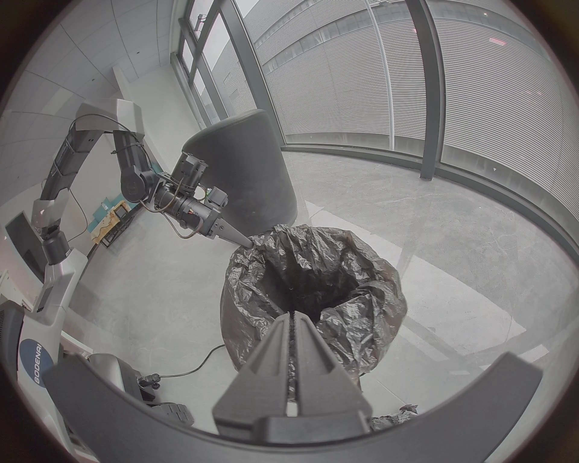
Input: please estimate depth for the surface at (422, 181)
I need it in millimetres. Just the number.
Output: 601
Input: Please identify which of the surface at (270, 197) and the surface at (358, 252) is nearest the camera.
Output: surface at (358, 252)
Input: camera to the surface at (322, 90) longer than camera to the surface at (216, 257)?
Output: Yes
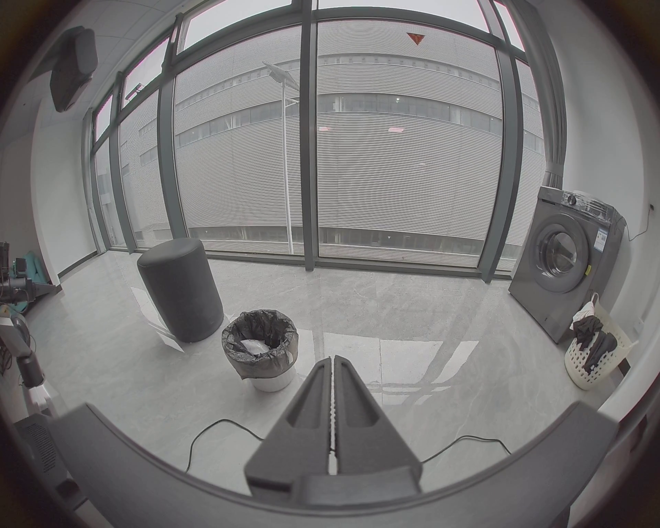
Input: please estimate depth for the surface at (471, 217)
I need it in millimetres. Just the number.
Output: 1096
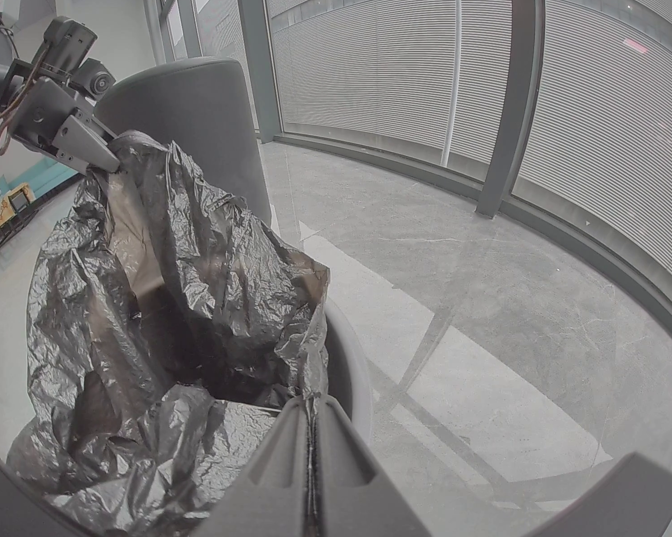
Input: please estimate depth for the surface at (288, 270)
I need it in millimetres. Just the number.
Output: 122
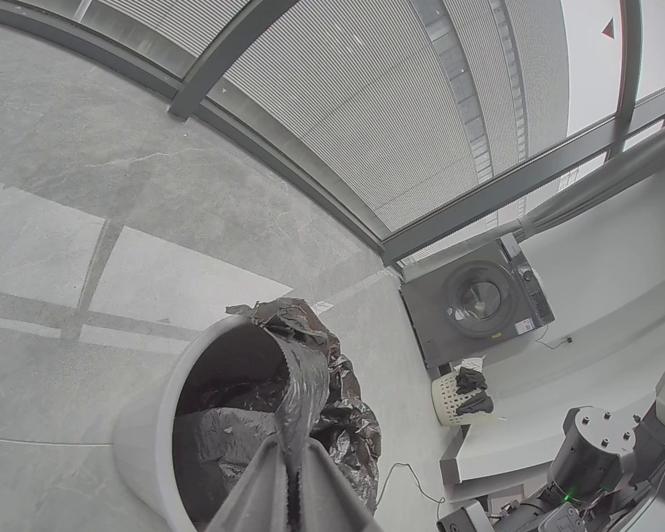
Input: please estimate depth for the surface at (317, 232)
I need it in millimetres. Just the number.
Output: 1066
